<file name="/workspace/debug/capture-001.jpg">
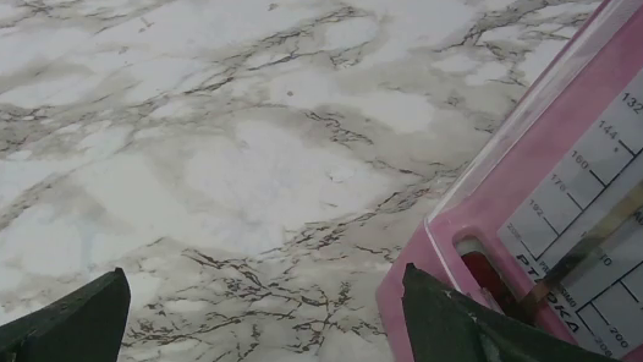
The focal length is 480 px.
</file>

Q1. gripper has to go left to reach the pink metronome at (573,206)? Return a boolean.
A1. False

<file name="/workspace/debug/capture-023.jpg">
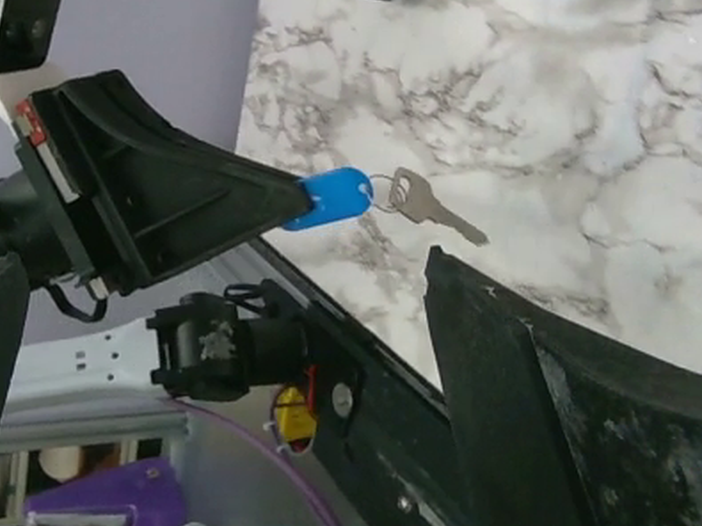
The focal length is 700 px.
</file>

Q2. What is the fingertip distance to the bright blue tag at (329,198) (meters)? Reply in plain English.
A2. 0.156 m away.

